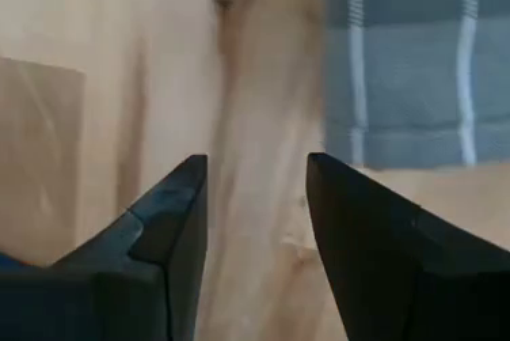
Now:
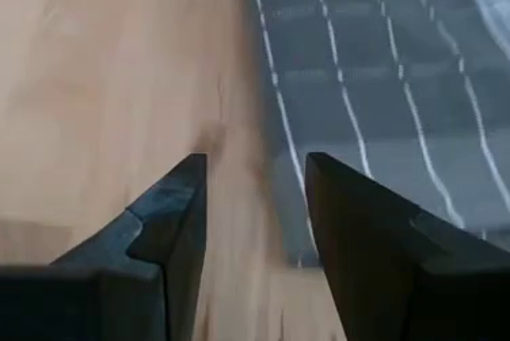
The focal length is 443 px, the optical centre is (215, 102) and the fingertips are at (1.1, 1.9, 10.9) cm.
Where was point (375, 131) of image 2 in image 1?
[500, 1]
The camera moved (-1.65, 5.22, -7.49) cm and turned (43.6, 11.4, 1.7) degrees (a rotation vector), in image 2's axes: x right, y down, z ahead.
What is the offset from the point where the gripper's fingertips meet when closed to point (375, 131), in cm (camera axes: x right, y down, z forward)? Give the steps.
Match in image 1: (500, 1)
Lens distortion: small
Without the rotation = (500, 1) rotated by (-43.6, -11.4, -1.7) degrees = (413, 350)
Shift in y = 350 - 131 = 219 px
Pixels from centre = 350 - 102 = 248 px
Depth = (focal length · move down - pixels from centre · move ahead) / shift = (443 · 5.22 - 248 · (-7.49)) / 219 = (2312.46 - (-1857.52)) / 219 = 4169.98 / 219 = 19.0 cm
Right of the camera = (x - centre x) · depth / focal length = (375 - 215) · 19.0 / 443 = 6.9 cm
Down from the camera = (y - centre y) · depth / focal length = (131 - 102) · 19.0 / 443 = 1.2 cm
Offset = (right, down, depth) - fingertips = (6.9, 1.2, 19.0) - (1.1, 1.9, 10.9) = (5.8, -0.7, 8.1) cm
Between the fingers? no
